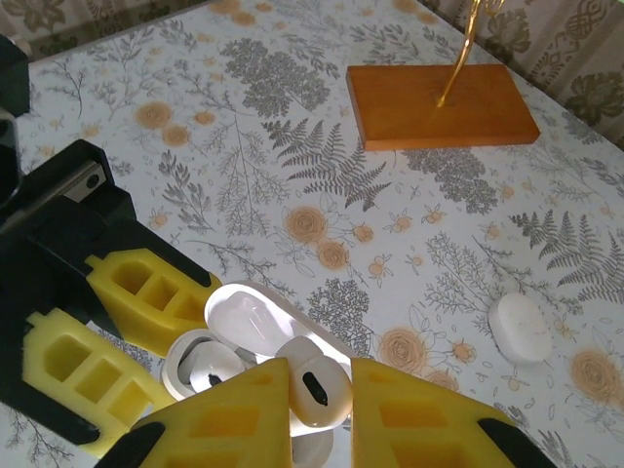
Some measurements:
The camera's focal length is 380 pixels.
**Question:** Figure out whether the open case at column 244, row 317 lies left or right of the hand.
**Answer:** left

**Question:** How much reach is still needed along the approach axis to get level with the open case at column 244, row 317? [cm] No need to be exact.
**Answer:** approximately 3 cm

